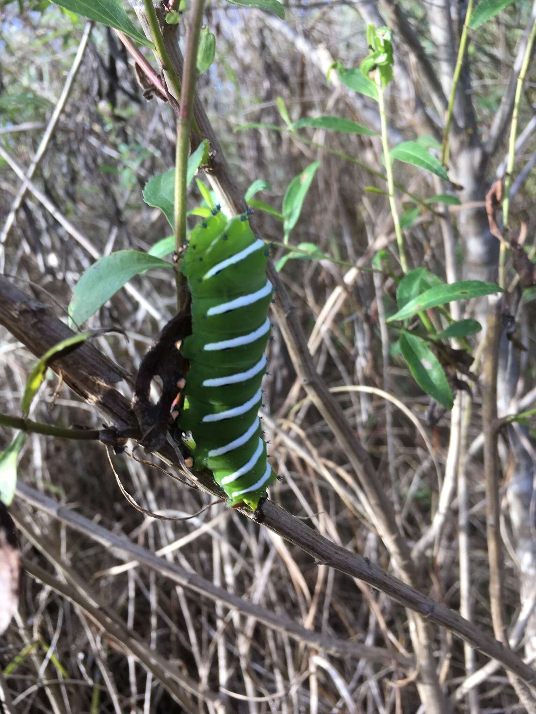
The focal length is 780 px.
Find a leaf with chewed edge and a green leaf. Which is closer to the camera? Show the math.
Leaf with chewed edge: pixel (108, 280), depth ≈ 19.5 cm
Green leaf: pixel (446, 297), depth ≈ 26.3 cm
Comparison: 19.5 < 26.3
Answer: leaf with chewed edge
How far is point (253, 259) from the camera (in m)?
0.215
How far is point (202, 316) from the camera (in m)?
0.203
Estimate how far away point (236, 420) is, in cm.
21.4
